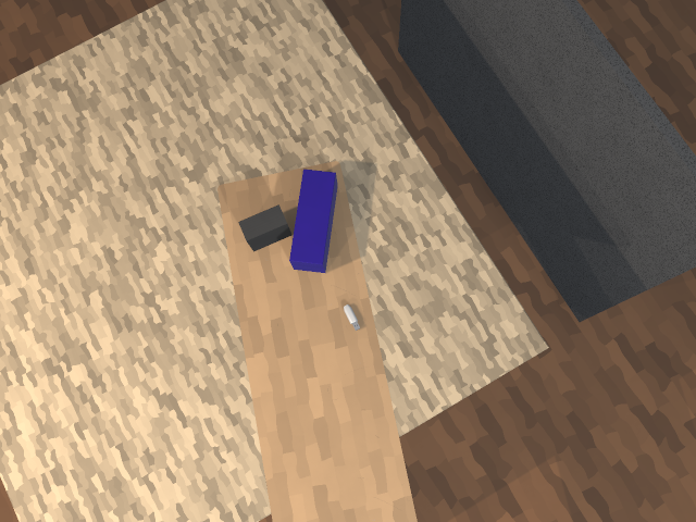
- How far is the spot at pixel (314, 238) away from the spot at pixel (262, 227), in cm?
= 8
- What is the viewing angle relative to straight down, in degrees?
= 14
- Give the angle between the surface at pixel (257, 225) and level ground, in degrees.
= 0
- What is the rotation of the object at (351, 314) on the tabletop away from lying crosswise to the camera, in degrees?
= 64
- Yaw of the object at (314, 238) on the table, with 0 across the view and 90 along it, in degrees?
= 83
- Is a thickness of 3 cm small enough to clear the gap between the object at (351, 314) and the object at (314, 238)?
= yep
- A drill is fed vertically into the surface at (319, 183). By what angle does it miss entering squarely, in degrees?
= 0
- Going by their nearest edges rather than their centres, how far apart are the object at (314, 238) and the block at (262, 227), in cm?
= 1
